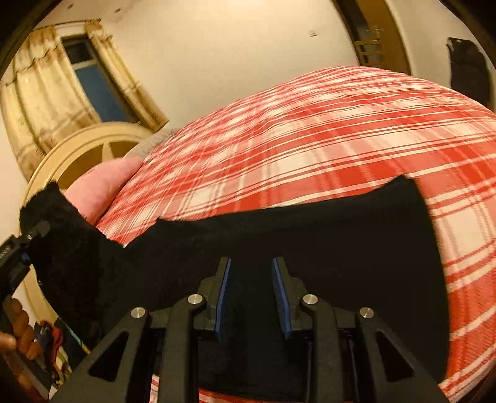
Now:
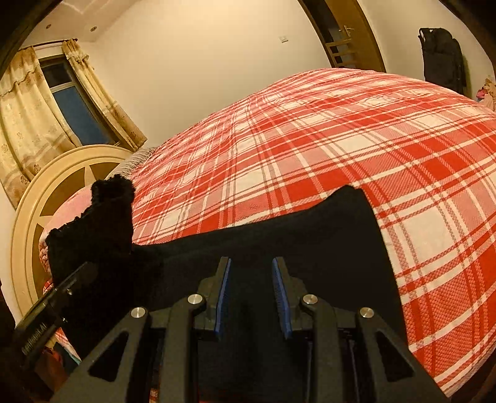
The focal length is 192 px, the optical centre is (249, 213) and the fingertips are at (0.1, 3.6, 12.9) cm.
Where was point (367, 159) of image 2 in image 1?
[410, 155]
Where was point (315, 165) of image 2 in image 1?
[361, 155]
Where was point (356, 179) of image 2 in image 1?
[404, 173]
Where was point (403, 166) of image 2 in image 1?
[443, 166]
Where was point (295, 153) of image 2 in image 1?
[339, 142]
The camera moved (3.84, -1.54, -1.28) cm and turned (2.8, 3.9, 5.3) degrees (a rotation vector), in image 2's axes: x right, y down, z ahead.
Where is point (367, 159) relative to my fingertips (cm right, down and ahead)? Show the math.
In image 1: (410, 155)
Lens distortion: too large to triangulate
Depth by eye ~ 20.0 cm
Right of the camera ~ 14.7 cm
Down from the camera ~ -6.7 cm
Offset = (right, down, depth) - fingertips = (14.7, -6.7, 20.0) - (0.1, 3.6, 12.9) = (14.6, -10.3, 7.1) cm
Between the fingers? no
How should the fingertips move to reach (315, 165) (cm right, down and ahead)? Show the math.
In image 1: (361, 155)
Lens distortion: too large to triangulate
Depth by eye ~ 23.7 cm
Right of the camera ~ 8.7 cm
Down from the camera ~ -6.3 cm
Offset = (right, down, depth) - fingertips = (8.7, -6.3, 23.7) - (0.1, 3.6, 12.9) = (8.6, -9.9, 10.8) cm
Between the fingers? no
